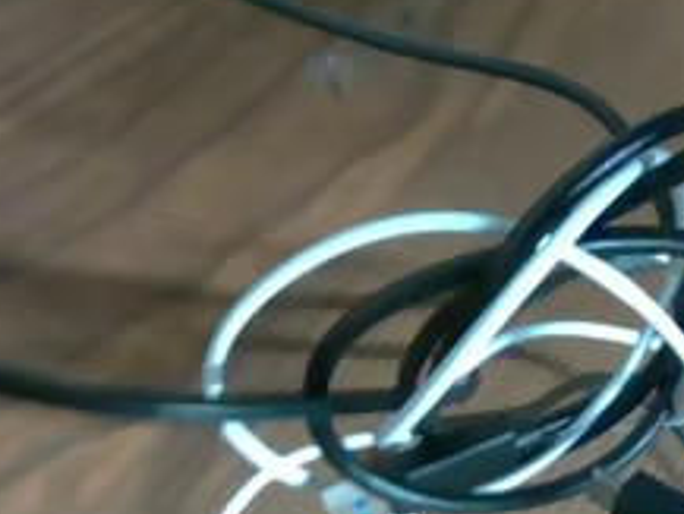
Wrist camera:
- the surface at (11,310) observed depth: 0.269 m
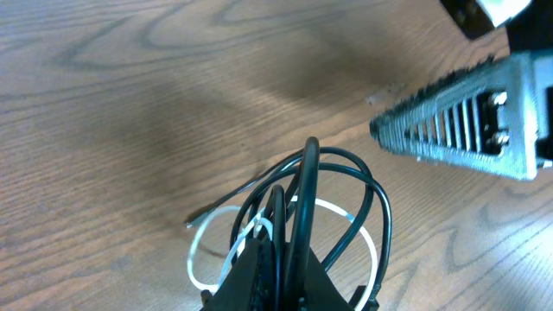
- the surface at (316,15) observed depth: 0.452 m
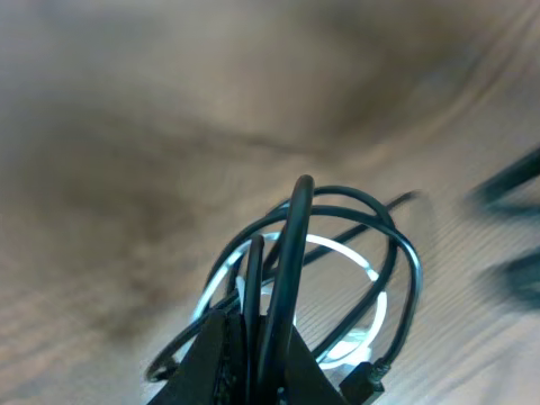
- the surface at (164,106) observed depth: 0.280 m
